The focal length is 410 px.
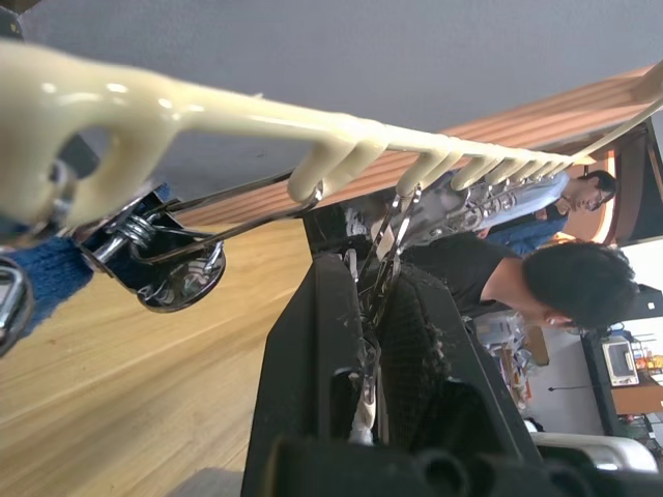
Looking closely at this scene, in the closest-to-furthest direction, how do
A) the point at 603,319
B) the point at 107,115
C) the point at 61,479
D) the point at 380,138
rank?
the point at 107,115 → the point at 380,138 → the point at 61,479 → the point at 603,319

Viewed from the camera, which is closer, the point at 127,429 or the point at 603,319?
the point at 127,429

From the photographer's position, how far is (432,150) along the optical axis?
0.286ft

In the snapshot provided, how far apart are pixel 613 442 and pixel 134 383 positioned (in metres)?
0.31

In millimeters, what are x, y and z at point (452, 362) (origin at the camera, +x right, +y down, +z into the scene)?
(19, 18, 62)

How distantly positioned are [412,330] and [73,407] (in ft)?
0.94

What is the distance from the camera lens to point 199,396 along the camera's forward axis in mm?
363

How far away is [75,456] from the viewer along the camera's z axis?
0.854 ft

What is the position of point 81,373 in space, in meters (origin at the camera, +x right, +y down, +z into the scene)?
(-0.174, 0.087, 0.281)

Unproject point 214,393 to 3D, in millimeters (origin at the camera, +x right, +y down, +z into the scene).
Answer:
(-108, 136, 379)

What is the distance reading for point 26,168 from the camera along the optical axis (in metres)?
0.06

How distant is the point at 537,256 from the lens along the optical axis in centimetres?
93.5

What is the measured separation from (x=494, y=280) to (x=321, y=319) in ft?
3.23

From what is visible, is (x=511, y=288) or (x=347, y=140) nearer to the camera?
(x=347, y=140)

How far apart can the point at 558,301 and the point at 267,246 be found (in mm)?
686

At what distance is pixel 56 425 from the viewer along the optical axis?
258mm

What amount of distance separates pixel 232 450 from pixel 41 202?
1.209ft

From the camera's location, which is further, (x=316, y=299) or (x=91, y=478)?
(x=91, y=478)

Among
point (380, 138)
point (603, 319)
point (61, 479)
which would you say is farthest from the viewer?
point (603, 319)

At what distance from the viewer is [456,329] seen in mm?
68

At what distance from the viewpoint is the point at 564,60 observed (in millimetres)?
400

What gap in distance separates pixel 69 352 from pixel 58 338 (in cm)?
1.3

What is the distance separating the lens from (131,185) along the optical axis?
6.8 cm
